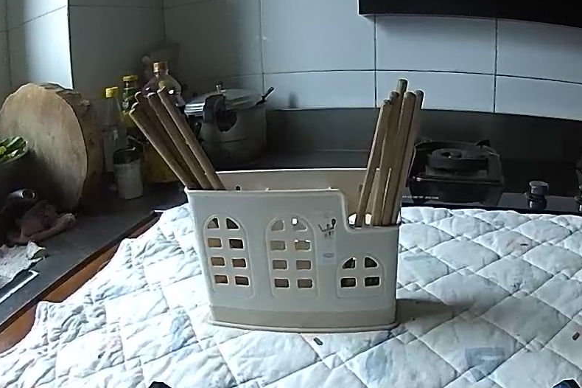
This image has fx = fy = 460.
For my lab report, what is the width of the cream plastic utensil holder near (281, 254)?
18.3 cm wide.
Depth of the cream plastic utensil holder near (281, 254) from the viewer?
Approximately 39.6 cm.
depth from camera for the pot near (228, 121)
It's about 99.3 cm away.
